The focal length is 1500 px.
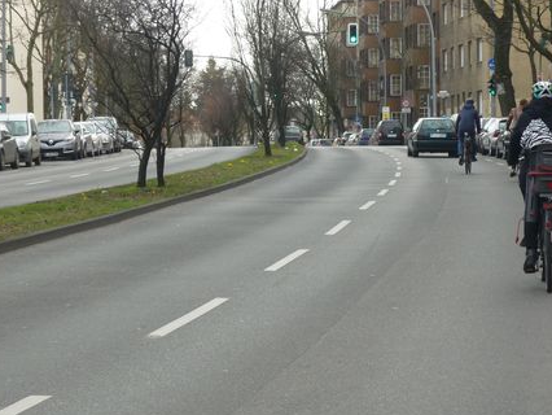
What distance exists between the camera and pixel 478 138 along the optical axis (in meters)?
59.1

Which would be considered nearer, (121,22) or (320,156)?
(121,22)

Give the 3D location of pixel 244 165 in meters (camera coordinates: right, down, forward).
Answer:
(-0.89, -1.19, 42.48)

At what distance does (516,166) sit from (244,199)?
1502cm

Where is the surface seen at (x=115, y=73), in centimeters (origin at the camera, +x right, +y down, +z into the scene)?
(-330, -276, 3110)

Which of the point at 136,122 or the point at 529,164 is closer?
the point at 529,164

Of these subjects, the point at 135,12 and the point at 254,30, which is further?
the point at 254,30

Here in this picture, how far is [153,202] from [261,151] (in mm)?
30040

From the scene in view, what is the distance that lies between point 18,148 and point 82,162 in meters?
3.99

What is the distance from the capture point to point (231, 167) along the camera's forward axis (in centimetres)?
4057

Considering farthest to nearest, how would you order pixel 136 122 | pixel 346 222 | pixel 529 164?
pixel 136 122
pixel 346 222
pixel 529 164

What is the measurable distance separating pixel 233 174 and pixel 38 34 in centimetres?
3276

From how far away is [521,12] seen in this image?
48258mm

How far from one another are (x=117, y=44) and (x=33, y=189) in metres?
4.45

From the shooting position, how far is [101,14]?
29.9 m

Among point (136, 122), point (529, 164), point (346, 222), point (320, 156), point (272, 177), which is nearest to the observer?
point (529, 164)

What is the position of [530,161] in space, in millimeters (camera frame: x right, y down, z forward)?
(2267, -410, 13361)

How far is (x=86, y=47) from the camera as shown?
57.2 meters

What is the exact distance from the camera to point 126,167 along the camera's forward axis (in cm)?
4649

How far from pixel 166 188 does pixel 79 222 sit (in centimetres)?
865

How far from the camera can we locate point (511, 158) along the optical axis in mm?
13512

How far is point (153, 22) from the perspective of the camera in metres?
30.9

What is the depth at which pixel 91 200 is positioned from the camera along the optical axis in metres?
26.8
